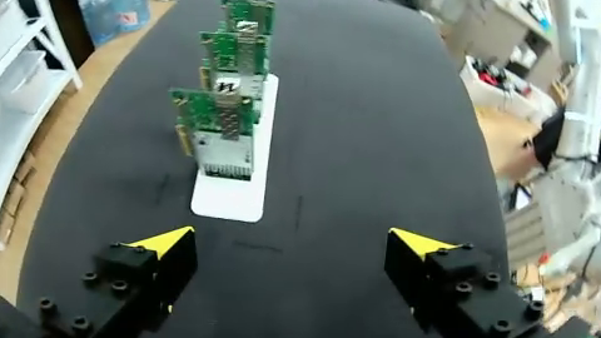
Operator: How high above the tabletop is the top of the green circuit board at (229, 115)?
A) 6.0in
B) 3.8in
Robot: A) 6.0in
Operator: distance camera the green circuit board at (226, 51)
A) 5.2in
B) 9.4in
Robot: B) 9.4in
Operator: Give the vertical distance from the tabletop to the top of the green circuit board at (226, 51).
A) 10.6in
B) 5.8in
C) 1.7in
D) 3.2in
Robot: B) 5.8in
